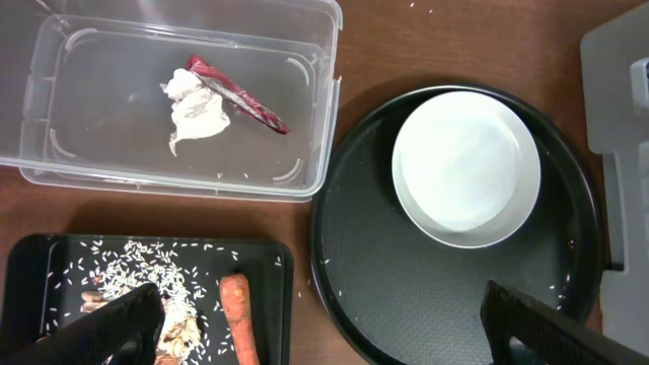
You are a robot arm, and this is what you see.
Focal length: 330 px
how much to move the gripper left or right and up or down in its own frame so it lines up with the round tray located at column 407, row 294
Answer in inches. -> The gripper should go 3.8 inches right and 8.5 inches down.
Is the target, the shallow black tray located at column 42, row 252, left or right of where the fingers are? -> I'd say left.
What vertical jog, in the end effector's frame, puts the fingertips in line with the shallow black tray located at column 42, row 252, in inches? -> Shift 5.5 inches down.
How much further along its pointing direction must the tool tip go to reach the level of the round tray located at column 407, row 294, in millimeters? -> Still 219 millimeters.
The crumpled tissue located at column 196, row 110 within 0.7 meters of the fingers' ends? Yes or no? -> yes
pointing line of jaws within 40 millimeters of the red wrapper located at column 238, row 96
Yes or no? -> no
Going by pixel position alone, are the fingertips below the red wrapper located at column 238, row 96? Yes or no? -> Yes.
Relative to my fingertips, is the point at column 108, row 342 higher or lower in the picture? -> In the picture, the point at column 108, row 342 appears lower than the fingertips.
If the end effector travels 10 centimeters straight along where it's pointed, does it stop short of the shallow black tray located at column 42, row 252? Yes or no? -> yes
